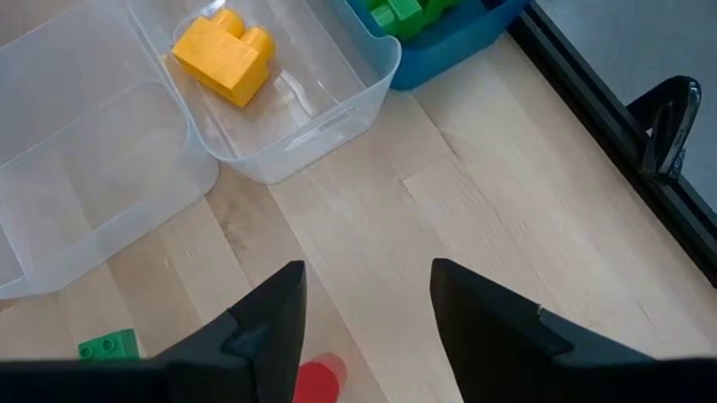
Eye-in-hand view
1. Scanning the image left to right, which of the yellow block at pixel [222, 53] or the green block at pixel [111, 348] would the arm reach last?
the yellow block
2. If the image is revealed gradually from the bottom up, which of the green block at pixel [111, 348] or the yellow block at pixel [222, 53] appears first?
the green block
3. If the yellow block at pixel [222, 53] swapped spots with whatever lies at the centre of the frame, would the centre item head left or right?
left
